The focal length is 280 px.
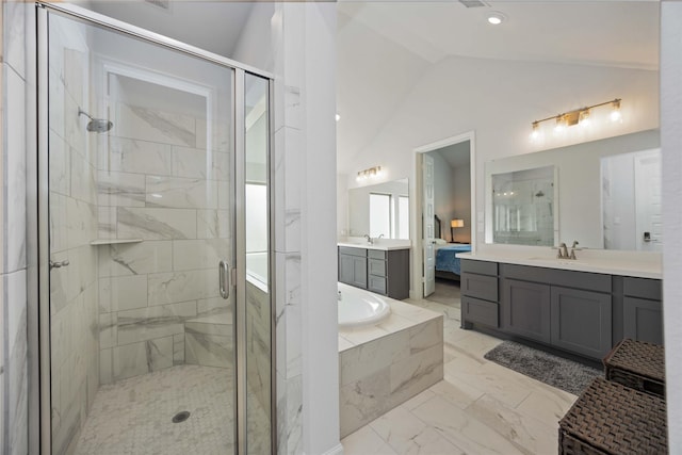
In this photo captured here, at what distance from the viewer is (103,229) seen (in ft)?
5.51

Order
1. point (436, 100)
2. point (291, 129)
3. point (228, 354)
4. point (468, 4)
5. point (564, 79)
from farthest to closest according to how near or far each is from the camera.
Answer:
point (436, 100), point (564, 79), point (468, 4), point (228, 354), point (291, 129)

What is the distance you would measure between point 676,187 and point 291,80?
1217mm

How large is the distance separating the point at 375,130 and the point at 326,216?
3689 millimetres

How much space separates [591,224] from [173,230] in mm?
3344

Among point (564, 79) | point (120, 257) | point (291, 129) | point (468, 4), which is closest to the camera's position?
point (291, 129)

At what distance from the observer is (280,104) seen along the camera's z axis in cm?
126

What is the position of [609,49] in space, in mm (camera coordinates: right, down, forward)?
(2020, -1341, 2117)

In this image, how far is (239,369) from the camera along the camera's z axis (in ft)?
4.41

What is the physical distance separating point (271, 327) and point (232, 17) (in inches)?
93.3

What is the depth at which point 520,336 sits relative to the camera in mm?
2576

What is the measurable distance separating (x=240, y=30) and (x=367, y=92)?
1.94 m

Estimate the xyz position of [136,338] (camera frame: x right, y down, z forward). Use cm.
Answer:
(-124, 67, 171)

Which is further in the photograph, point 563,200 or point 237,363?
point 563,200

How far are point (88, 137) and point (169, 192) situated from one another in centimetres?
44

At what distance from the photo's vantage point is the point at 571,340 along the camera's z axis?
88.0 inches

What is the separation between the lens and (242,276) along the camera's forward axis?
1336 mm

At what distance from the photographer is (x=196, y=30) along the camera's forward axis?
2.32 metres

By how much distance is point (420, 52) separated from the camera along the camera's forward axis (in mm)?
3332

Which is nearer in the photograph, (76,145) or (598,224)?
(76,145)

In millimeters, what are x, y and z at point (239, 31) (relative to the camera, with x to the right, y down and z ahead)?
(-857, -1651, 2365)

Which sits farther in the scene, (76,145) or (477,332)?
(477,332)

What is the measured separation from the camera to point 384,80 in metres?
3.72
